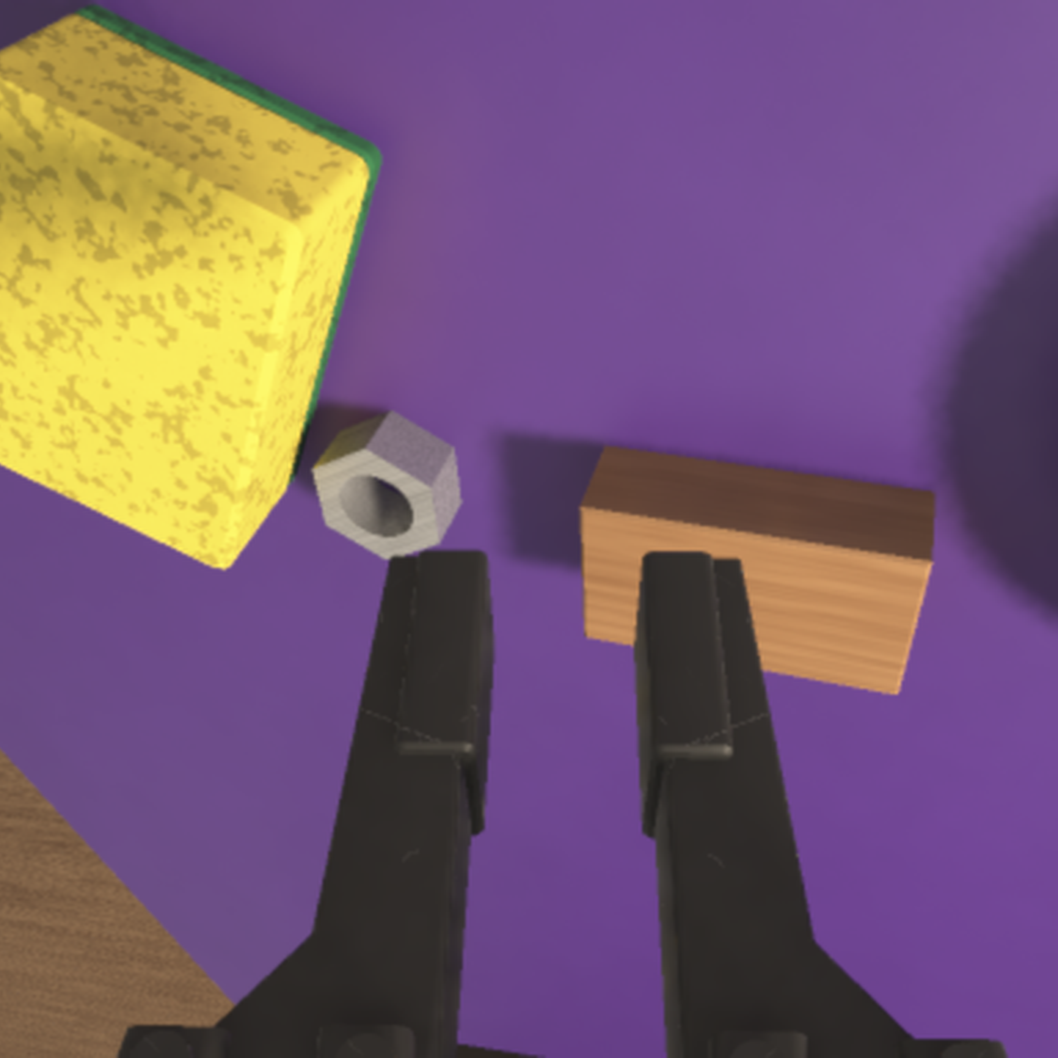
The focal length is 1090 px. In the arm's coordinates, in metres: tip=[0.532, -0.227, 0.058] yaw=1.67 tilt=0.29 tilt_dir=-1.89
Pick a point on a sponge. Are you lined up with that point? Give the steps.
Sponge: pixel (152, 276)
Where the gripper would land: (740, 153)
Gap right in the picture ~ -0.109 m
Gap up in the picture ~ -0.020 m
Picture right, in the arm's axes = (cos(yaw), sin(yaw)) = (cos(1.67), sin(1.67)) = (-0.099, 0.995)
Picture up, in the arm's axes = (-sin(yaw), cos(yaw)) = (-0.995, -0.099)
Move = gap right * picture right + gap up * picture up = -0.109 * (-0.099, 0.995) + (-0.020) * (-0.995, -0.099) = (0.031, -0.106) m
New position = tip + move = (0.532, -0.227) + (0.031, -0.106) = (0.563, -0.333) m
Distance to move = sqrt(0.031**2 + (-0.106)**2) = 0.110 m
Lined up (within 0.02 m)? 0.110 >= 0.02, so no
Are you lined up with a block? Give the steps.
Block: pixel (794, 552)
Where the gripper would land: (740, 153)
Gap right in the picture ~ 0.024 m
Gap up in the picture ~ -0.075 m
Picture right, in the arm's axes = (cos(yaw), sin(yaw)) = (cos(1.67), sin(1.67)) = (-0.099, 0.995)
Picture up, in the arm's axes = (-sin(yaw), cos(yaw)) = (-0.995, -0.099)
Move = gap right * picture right + gap up * picture up = 0.024 * (-0.099, 0.995) + (-0.075) * (-0.995, -0.099) = (0.072, 0.031) m
New position = tip + move = (0.532, -0.227) + (0.072, 0.031) = (0.604, -0.196) m
Distance to move = sqrt(0.072**2 + 0.031**2) = 0.078 m
Lined up (within 0.02 m)? 0.078 >= 0.02, so no
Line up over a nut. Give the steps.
Nut: pixel (378, 505)
Where the gripper would land: (740, 153)
Gap right in the picture ~ -0.085 m
Gap up in the picture ~ -0.103 m
Picture right, in the arm's axes = (cos(yaw), sin(yaw)) = (cos(1.67), sin(1.67)) = (-0.099, 0.995)
Picture up, in the arm's axes = (-sin(yaw), cos(yaw)) = (-0.995, -0.099)
Move = gap right * picture right + gap up * picture up = -0.085 * (-0.099, 0.995) + (-0.103) * (-0.995, -0.099) = (0.111, -0.074) m
New position = tip + move = (0.532, -0.227) + (0.111, -0.074) = (0.643, -0.301) m
Distance to move = sqrt(0.111**2 + (-0.074)**2) = 0.133 m
Lined up to begin with (within 0.02 m)? 0.133 >= 0.02, so no
